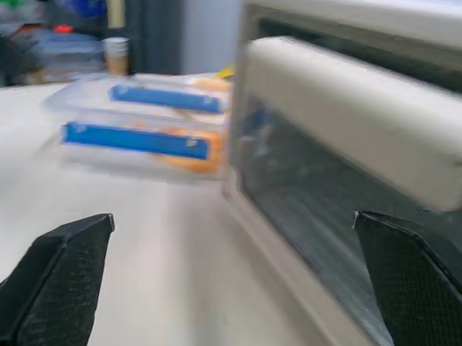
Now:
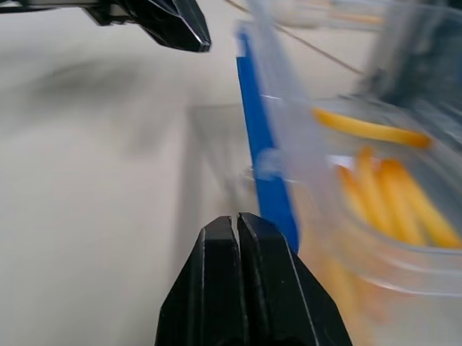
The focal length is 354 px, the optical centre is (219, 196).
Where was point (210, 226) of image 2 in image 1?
on the gripper
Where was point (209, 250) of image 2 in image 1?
on the gripper
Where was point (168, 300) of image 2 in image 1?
on the gripper
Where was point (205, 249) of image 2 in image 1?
on the gripper
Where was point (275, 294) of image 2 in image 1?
on the gripper
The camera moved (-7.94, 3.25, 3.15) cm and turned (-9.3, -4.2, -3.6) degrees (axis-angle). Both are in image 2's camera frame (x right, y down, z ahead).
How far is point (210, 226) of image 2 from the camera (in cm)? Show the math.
In image 1: it moves with the camera, so can't triangulate
Depth by eye ≈ 8.4 cm
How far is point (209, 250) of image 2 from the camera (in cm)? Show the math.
In image 1: it moves with the camera, so can't triangulate
Depth by eye ≈ 7.2 cm
